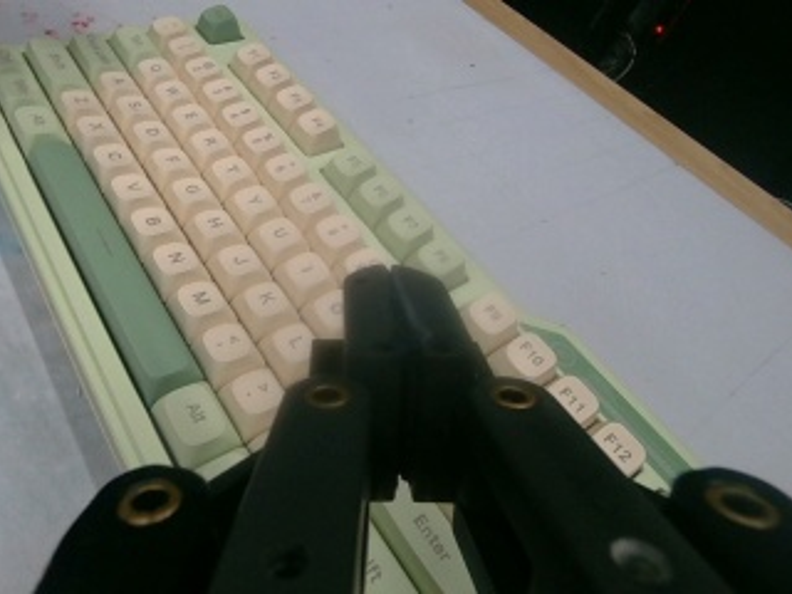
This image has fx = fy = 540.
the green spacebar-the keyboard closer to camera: the green spacebar
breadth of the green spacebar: 1.6 cm
